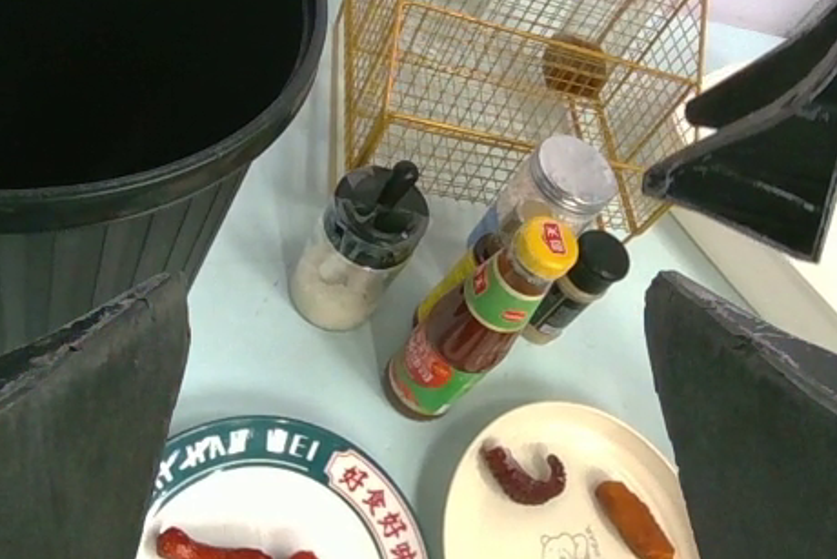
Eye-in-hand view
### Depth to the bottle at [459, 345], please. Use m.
about 0.457 metres

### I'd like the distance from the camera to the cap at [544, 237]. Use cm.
about 40.3 centimetres

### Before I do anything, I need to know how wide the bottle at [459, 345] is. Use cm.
about 4.6 centimetres

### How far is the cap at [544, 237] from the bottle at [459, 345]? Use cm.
about 9.5 centimetres

